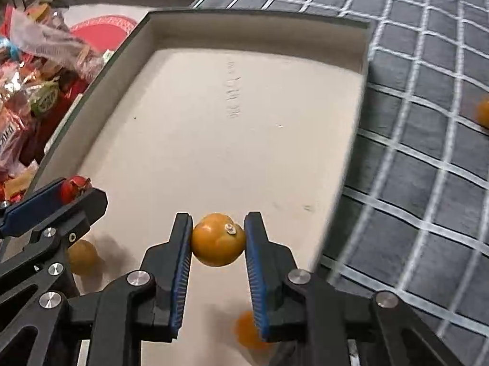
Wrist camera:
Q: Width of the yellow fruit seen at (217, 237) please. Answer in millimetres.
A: 19 millimetres
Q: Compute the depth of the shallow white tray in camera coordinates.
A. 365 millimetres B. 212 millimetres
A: B
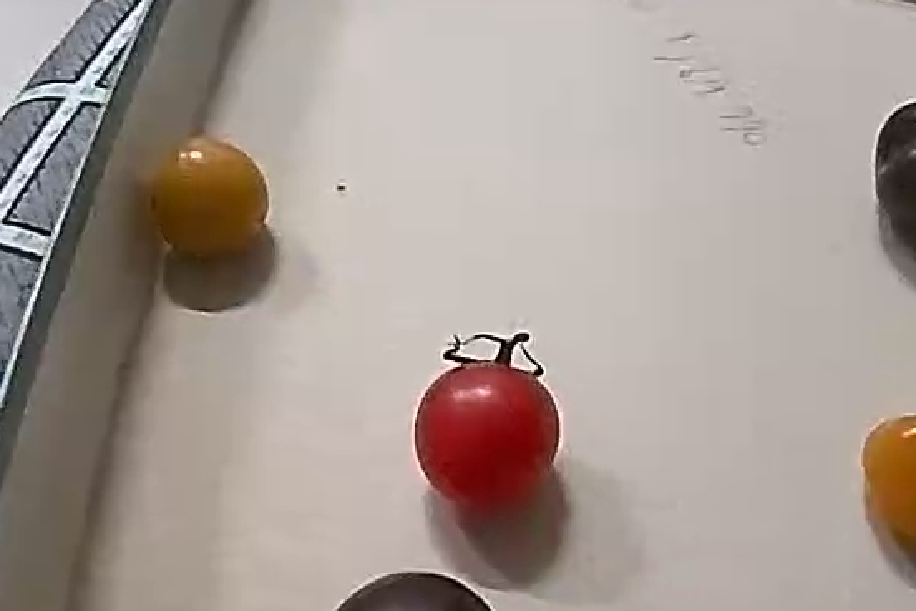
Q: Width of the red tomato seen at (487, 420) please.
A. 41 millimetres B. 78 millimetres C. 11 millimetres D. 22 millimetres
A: D
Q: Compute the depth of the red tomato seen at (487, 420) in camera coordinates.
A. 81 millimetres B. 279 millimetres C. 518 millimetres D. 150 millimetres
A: D
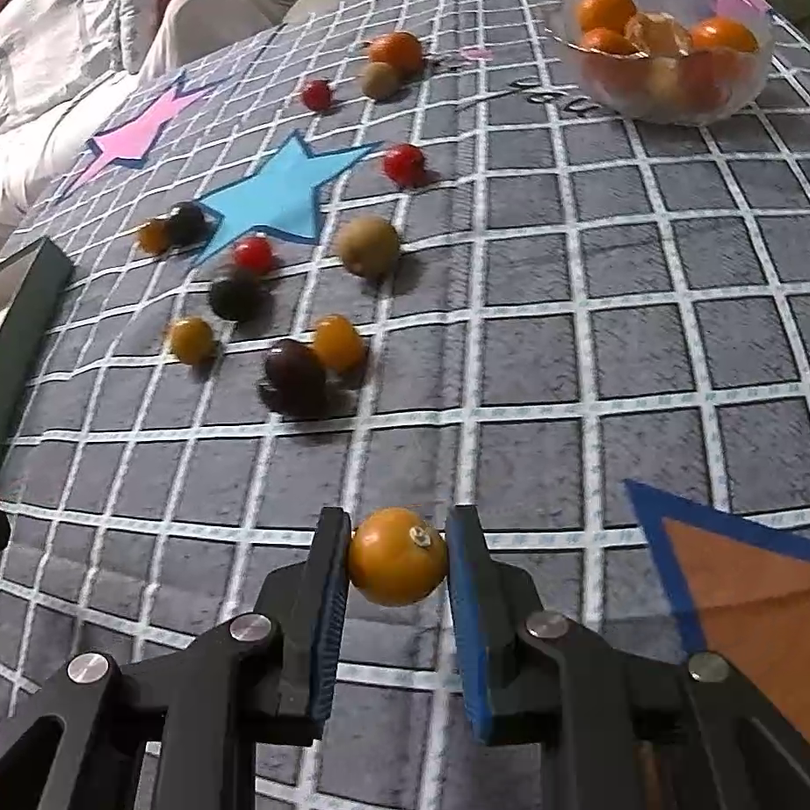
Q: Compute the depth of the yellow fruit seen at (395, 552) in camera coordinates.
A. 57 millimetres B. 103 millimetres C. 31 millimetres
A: B
